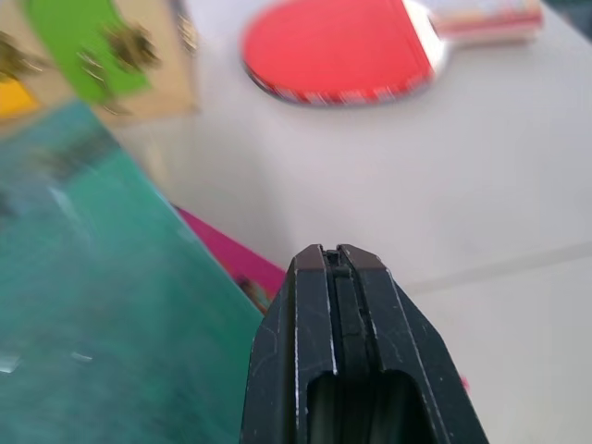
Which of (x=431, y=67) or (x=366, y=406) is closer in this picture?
(x=366, y=406)

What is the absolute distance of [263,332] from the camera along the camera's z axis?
66mm

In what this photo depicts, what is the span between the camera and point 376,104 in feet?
0.853

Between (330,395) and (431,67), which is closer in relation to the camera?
(330,395)

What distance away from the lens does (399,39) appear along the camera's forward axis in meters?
0.293

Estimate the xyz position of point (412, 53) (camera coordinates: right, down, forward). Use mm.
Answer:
(94, -131, 280)

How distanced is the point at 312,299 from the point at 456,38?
0.300 m

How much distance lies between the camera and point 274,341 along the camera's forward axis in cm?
6.3

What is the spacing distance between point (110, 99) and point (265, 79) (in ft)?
0.359

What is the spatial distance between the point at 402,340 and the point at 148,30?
9.27 inches

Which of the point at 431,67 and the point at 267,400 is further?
the point at 431,67

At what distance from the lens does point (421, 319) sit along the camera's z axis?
0.066 metres

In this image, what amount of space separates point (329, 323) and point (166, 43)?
0.747ft

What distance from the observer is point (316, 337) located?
6.1cm

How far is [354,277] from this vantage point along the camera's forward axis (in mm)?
75

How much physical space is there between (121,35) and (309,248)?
0.207 m

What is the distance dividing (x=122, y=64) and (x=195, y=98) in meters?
0.057

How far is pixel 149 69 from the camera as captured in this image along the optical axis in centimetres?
23.7

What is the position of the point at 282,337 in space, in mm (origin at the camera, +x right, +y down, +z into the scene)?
(-2, 20, 64)

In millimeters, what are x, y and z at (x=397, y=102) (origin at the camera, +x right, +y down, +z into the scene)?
(76, -86, 260)

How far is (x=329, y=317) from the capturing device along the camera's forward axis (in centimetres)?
6.5
